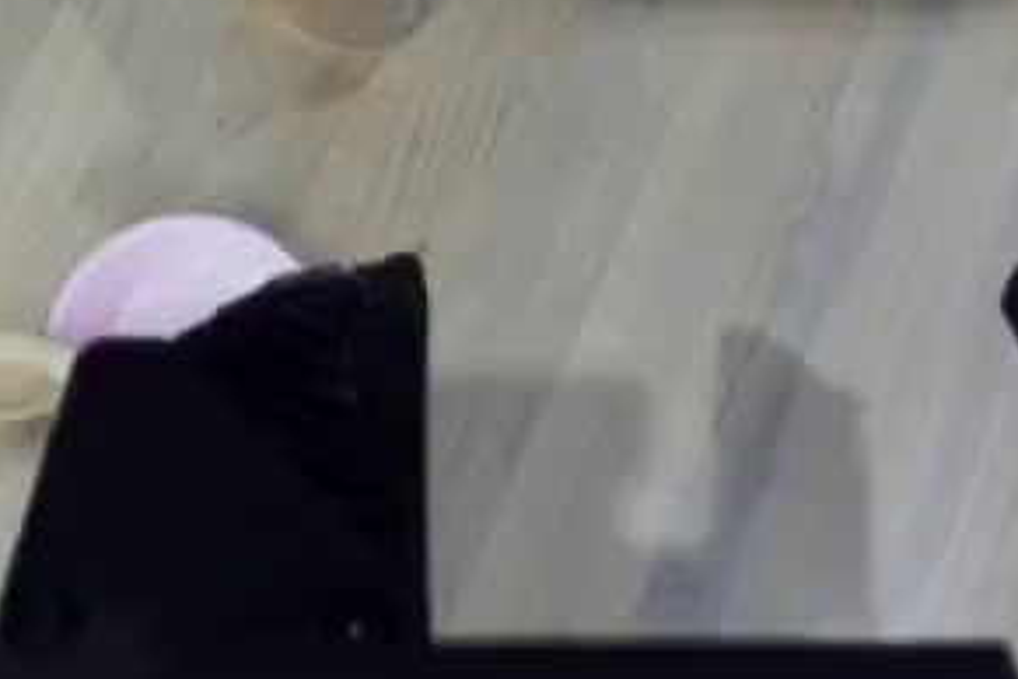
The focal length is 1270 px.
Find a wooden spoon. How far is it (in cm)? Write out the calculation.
Pixel: (12, 383)
Edge pixels: (10, 334), (10, 421)
Size in the image = 421 - 334 = 87 px
Actual size: about 2.4 cm
Distance = focal length * actual size / size in the image = 1270 * 2.4 / 87 = 35.0 cm
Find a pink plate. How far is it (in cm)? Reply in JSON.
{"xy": [166, 285], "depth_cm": 36.2}
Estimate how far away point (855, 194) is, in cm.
38.8
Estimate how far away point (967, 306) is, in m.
0.383
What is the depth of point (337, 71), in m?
0.386
